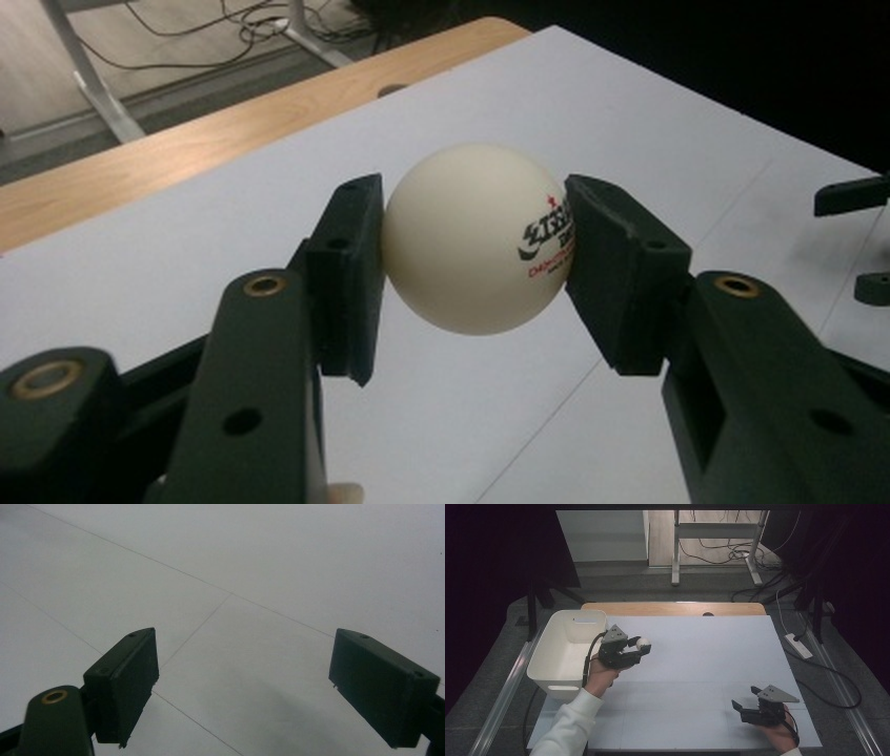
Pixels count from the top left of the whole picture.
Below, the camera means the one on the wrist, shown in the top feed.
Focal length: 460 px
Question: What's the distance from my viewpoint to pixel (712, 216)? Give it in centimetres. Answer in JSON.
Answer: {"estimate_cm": 37.4}

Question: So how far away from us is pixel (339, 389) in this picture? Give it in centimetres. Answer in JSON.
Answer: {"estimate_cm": 24.6}

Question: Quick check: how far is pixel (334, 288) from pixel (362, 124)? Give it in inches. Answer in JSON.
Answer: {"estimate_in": 14.2}

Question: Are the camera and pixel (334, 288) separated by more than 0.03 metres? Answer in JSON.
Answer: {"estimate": true}

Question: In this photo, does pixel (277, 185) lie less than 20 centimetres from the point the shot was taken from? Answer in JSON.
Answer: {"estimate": false}

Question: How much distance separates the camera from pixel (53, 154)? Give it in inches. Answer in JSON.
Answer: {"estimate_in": 53.8}

